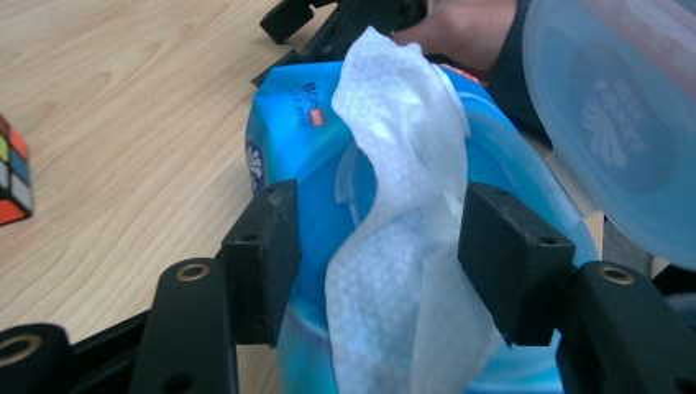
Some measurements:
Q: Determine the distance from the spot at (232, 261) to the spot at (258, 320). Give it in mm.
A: Approximately 14 mm.
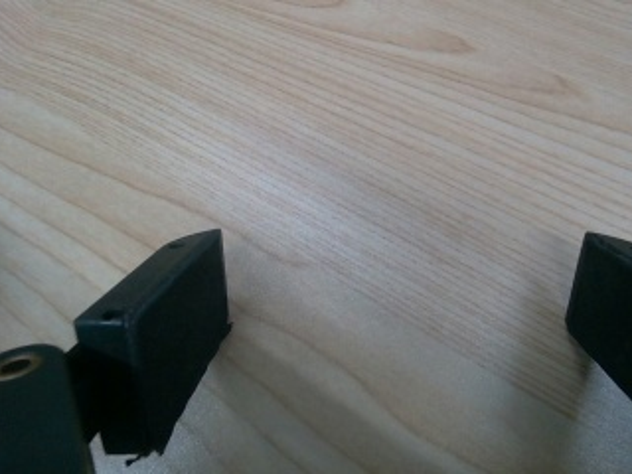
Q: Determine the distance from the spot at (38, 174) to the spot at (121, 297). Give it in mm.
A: Approximately 86 mm.
